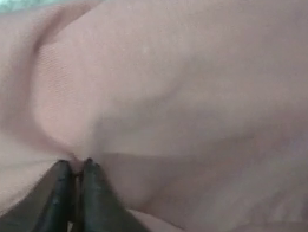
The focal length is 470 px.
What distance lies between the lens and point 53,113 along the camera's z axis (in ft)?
0.454

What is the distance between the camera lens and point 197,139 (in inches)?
5.53

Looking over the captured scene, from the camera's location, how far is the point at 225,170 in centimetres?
14.5

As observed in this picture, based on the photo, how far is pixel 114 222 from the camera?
9.4 cm

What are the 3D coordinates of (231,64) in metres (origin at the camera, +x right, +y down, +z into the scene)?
(0.021, -0.014, 0.134)

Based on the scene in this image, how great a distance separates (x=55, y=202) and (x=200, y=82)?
5.3 cm

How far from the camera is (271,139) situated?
142mm

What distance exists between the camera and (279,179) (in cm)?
14.5

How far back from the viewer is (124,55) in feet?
0.432

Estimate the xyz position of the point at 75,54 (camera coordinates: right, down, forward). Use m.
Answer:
(-0.023, -0.018, 0.136)

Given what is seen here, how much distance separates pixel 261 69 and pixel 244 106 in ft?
0.038

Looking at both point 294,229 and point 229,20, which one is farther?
point 294,229

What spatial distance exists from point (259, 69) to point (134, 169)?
1.85 inches

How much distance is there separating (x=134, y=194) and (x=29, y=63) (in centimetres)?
5.3

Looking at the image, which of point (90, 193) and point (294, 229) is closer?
point (90, 193)

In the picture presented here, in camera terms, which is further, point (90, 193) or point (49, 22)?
point (49, 22)

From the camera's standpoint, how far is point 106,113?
135 mm

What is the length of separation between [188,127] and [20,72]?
0.172ft

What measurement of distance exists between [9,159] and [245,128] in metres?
0.071

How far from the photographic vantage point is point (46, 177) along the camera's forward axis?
0.124m

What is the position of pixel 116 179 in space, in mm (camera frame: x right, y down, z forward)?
(-12, 20, 146)
